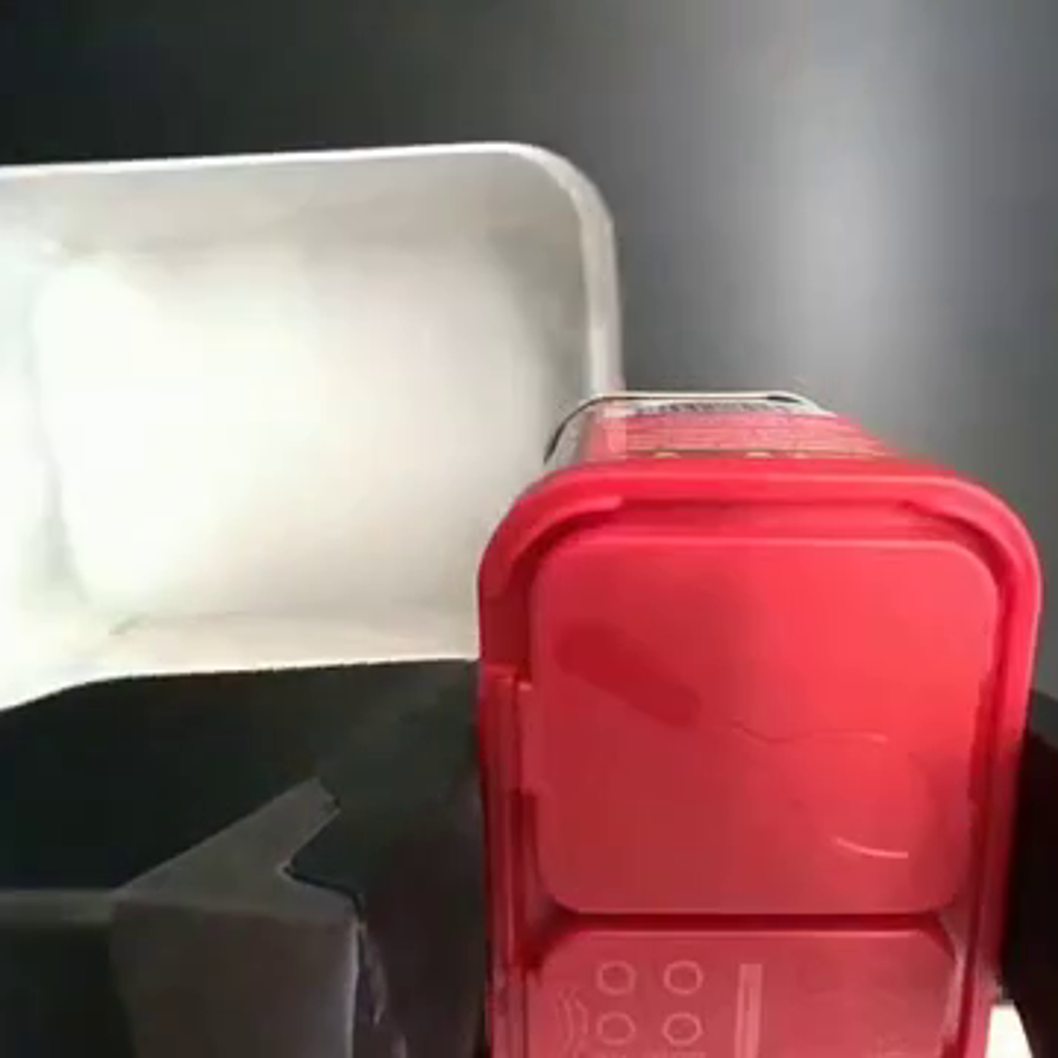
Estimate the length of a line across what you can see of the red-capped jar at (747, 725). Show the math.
True size ≈ 4.7 cm
Opposite edges: (480, 725), (1024, 725)
Apparent size = 1024 - 480 = 544 px
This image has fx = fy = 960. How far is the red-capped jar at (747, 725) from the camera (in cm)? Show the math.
Distance from the camera = focal length × true size / apparent size = 960 × 4.7 / 544 = 8.3 cm
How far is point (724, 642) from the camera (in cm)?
7.7
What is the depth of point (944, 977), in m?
0.08
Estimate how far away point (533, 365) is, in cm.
32.5
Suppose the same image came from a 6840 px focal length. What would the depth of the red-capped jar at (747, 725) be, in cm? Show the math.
Distance from the camera = focal length × true size / apparent size = 6840 × 4.7 / 544 = 59.1 cm
